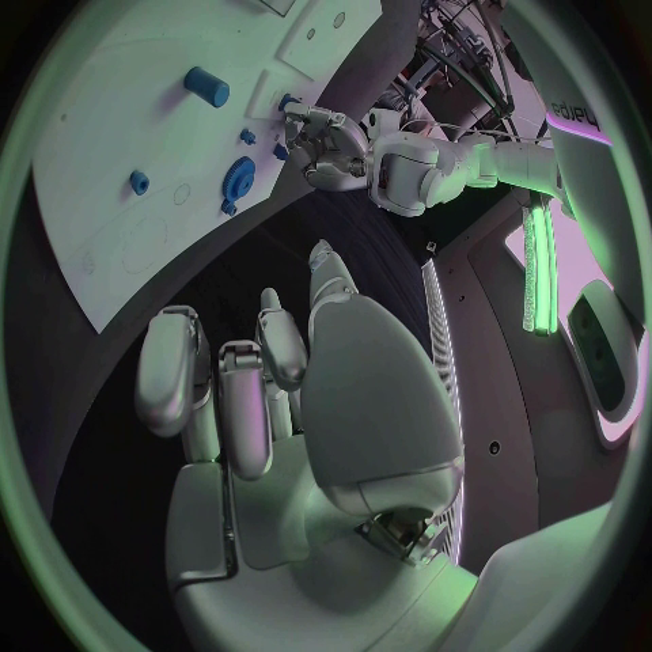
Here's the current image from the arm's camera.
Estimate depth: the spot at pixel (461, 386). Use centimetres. Its depth is about 128 centimetres.
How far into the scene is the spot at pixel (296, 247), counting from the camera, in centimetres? Maybe 91 centimetres.
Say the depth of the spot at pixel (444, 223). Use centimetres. It's about 236 centimetres away.
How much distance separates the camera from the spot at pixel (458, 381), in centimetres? It's roughly 133 centimetres from the lens.
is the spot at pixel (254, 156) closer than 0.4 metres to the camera Yes.
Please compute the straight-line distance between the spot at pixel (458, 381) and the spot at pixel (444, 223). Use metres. approx 2.13 metres
